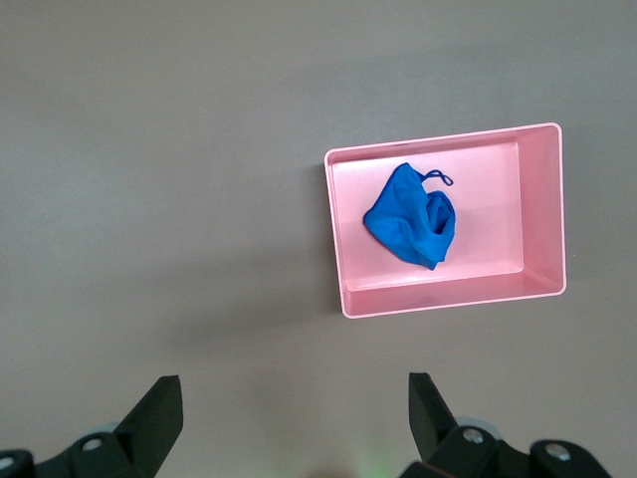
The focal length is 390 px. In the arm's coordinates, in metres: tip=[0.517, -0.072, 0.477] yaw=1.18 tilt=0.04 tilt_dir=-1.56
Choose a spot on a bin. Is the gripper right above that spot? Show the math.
Bin: at (335, 229)
Where the gripper would land: (323, 238)
Offset right in the picture ≈ 0.020 m
Offset up in the picture ≈ 0.021 m
Picture right, in the arm's axes = (cos(yaw), sin(yaw)) = (cos(1.18), sin(1.18)) = (0.381, 0.925)
Picture up, in the arm's axes = (-sin(yaw), cos(yaw)) = (-0.925, 0.381)
Move = offset right · picture right + offset up · picture up = 0.020 · (0.381, 0.925) + 0.021 · (-0.925, 0.381) = (-0.012, 0.027) m
New position = tip + move = (0.517, -0.072) + (-0.012, 0.027) = (0.505, -0.045) m
Distance to move = √((-0.012)² + 0.027²) = 0.030 m
Lined up (within 0.02 m)? 0.030 ≥ 0.02, so no
